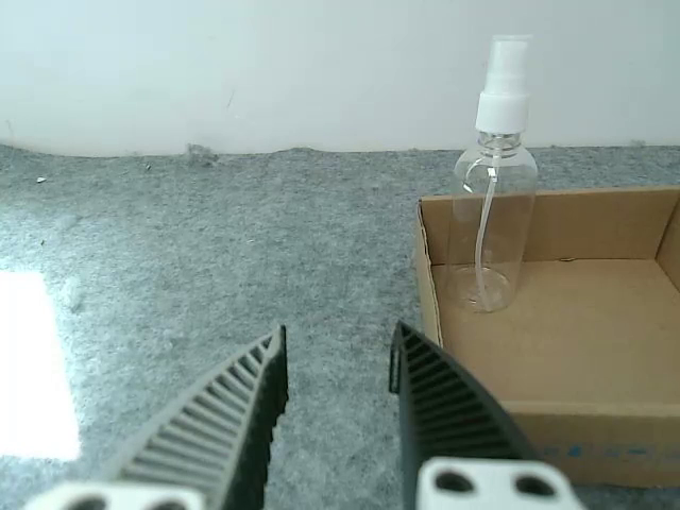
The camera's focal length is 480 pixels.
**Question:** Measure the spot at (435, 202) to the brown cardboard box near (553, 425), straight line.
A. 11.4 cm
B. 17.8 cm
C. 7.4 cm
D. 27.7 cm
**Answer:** B.

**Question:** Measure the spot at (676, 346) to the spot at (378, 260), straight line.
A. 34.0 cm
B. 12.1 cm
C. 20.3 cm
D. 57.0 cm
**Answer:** C.

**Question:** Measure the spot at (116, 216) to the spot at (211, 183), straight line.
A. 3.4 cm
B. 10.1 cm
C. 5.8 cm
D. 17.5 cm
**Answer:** B.

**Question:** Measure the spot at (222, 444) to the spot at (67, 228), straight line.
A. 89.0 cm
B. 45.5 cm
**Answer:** B.

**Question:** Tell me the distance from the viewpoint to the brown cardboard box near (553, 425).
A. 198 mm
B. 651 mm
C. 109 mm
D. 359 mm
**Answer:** A.

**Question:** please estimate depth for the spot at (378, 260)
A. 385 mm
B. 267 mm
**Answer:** A.

